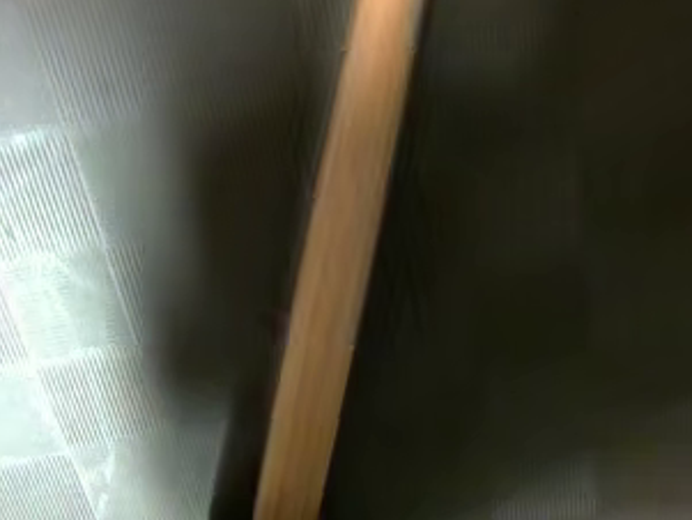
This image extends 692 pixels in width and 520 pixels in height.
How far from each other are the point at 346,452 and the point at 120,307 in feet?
0.10

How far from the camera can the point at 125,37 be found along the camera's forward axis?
0.07m

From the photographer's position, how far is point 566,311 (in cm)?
8.4

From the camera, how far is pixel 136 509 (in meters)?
0.09

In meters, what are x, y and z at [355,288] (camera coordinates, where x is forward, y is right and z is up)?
(0.079, 0.001, -0.003)

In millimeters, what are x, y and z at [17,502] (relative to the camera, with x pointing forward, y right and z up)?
(90, -42, -31)

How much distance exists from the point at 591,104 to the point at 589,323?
24mm

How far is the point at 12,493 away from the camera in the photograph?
8.9 cm

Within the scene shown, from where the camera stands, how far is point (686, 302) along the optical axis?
86mm

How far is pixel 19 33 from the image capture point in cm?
7.1

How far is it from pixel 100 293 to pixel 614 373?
0.195 ft

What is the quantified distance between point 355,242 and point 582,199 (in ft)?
0.08

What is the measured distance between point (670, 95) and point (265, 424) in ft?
0.18

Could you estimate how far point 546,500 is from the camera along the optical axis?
9.4cm

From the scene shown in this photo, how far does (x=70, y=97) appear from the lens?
0.240ft

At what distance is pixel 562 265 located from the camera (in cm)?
8.2

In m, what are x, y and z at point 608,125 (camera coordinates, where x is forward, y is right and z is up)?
(0.078, 0.026, 0.013)
